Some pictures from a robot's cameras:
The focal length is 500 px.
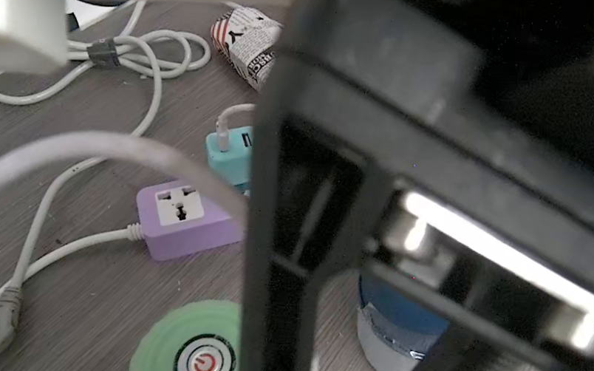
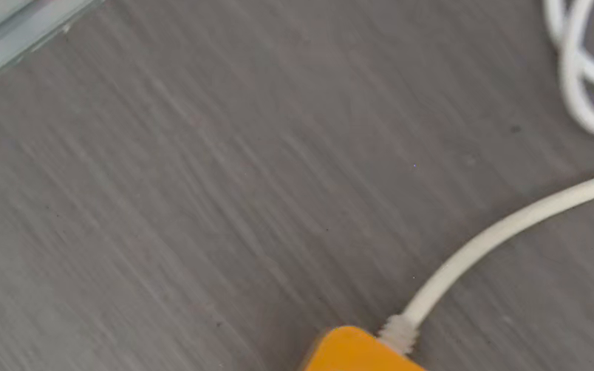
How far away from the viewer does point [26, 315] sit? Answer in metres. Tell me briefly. Around 0.178 m.
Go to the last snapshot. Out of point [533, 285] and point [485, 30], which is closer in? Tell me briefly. It looks like point [533, 285] is nearer.
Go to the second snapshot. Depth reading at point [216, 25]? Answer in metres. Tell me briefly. About 0.216 m from the camera.
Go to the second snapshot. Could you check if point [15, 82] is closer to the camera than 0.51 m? Yes.
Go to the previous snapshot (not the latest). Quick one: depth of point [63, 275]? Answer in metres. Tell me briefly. Close to 0.400 m.
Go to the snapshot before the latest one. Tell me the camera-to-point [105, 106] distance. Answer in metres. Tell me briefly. 0.529 m, roughly.
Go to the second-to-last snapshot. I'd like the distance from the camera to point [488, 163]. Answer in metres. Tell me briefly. I'd say 0.047 m.
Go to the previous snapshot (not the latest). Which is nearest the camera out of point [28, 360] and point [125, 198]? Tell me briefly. Closer: point [28, 360]
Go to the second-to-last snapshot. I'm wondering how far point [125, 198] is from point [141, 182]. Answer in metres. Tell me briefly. Around 0.020 m.
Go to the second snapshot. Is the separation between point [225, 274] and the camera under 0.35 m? Yes.
